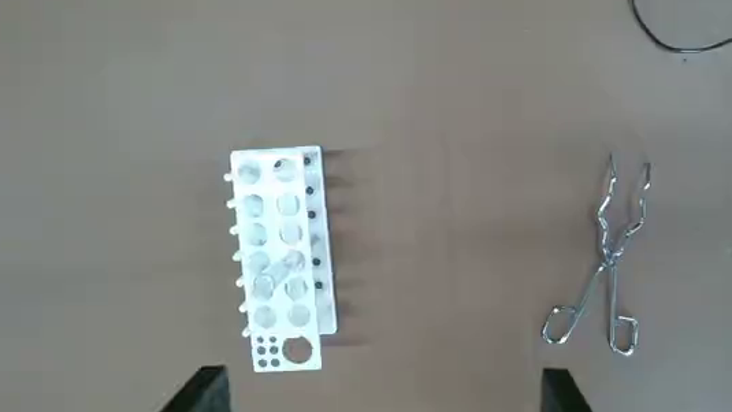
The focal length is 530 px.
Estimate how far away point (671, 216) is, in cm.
60.3
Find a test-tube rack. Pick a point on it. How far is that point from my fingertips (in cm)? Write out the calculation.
Where the fingertips would meet: at (388, 375), depth ≈ 15.6 cm
Test-tube rack: at (283, 256), depth ≈ 52.0 cm
Ahead = object depth - fingertip depth = 52.0 - 15.6 = 36.4 cm
Right of the fingertips ≈ -12.2 cm
Down from the fingertips ≈ 0.2 cm
Distance = sqrt(ahead^2 + right^2 + down^2) = sqrt(36.4^2 + (-12.2)^2 + 0.2^2) = 38.4 cm
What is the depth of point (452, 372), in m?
0.639
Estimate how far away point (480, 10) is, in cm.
57.0
